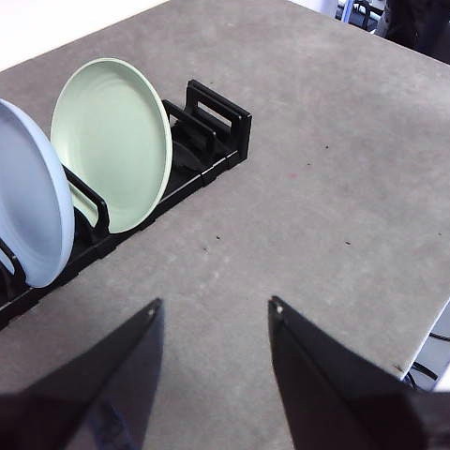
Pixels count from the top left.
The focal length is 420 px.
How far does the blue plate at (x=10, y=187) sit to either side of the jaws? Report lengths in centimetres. 23.1 cm left.
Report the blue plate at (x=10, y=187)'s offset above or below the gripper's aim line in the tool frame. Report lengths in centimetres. 5.6 cm down.
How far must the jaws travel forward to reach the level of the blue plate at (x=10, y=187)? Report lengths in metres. About 0.349 m.
